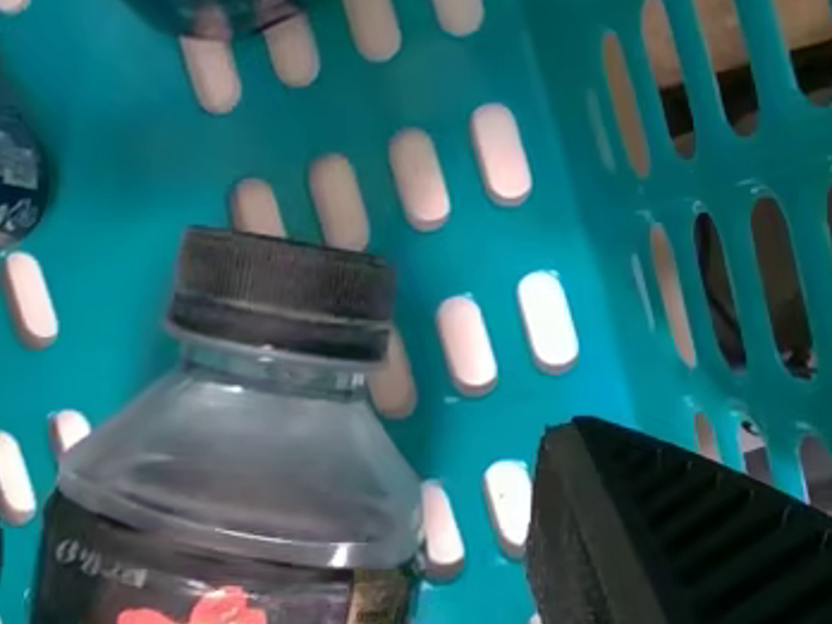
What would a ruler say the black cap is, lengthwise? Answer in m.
Roughly 0.038 m.

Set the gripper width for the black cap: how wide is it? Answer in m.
Roughly 0.018 m.

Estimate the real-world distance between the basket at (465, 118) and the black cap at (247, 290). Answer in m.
Roughly 0.073 m.

